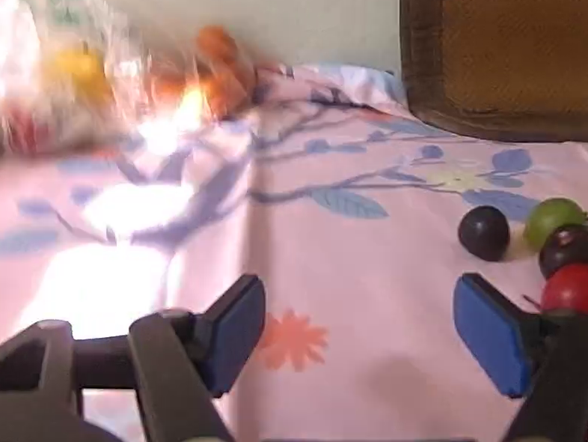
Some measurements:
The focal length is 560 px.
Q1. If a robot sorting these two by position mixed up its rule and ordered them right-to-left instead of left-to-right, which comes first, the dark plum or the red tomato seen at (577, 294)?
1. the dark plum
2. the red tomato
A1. 2

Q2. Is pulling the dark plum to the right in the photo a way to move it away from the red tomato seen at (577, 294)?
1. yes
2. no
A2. 2

